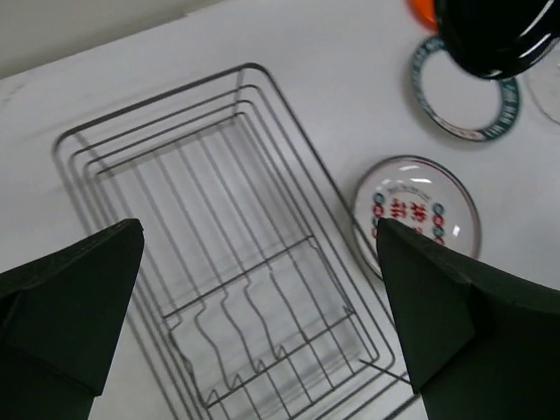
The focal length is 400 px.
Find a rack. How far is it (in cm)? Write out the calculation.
Location: (259, 318)
Opposite edges: (128, 321), (352, 217)
Apparent span = sqrt((352 - 128)^2 + (321 - 217)^2) = 247 px
True span ≈ 31.4 cm
Distance from the camera = focal length * true span / apparent span = 400 * 31.4 / 247 = 50.9 cm
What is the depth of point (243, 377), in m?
0.464
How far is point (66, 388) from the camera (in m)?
0.093
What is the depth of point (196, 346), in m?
0.463
